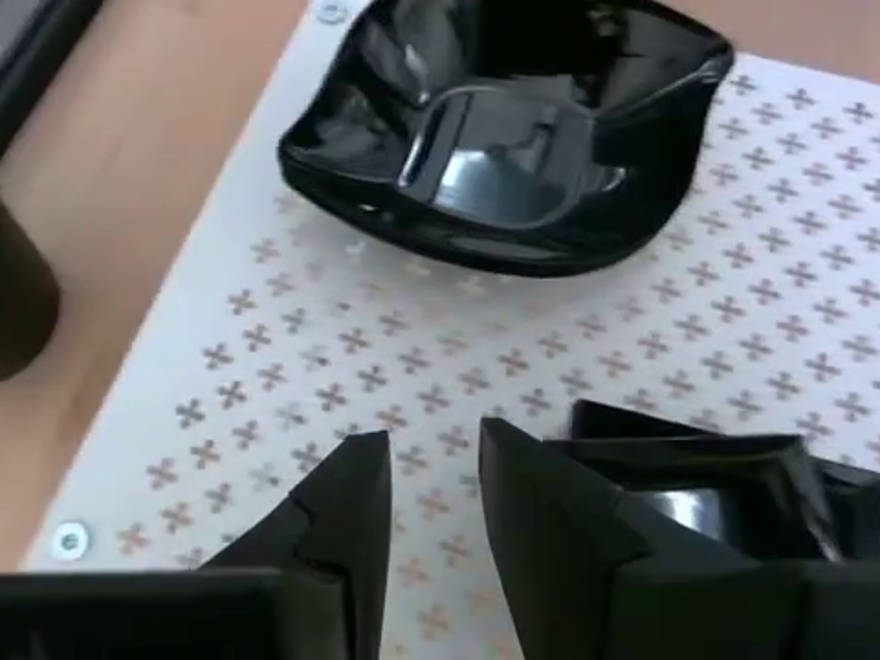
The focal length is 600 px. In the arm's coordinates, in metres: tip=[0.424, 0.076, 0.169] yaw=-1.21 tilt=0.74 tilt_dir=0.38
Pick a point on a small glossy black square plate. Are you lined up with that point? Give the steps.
Small glossy black square plate: at (734, 488)
Where the gripper would land if lowered straight down: (418, 470)
Offset right in the image ~ 0.068 m
Offset up in the image ~ -0.006 m
Image right, in the arm's axes = (cos(yaw), sin(yaw)) = (cos(-1.21), sin(-1.21)) = (0.353, -0.936)
Image up, in the arm's axes = (-sin(yaw), cos(yaw)) = (0.936, 0.353)
Move = offset right * image right + offset up * image up = 0.068 * (0.353, -0.936) + (-0.006) * (0.936, 0.353) = (0.018, -0.066) m
New position = tip + move = (0.424, 0.076) + (0.018, -0.066) = (0.442, 0.010) m
Length of the move = sqrt(0.018**2 + (-0.066)**2) = 0.068 m
Lined up (within 0.02 m)? 0.068 >= 0.02, so no
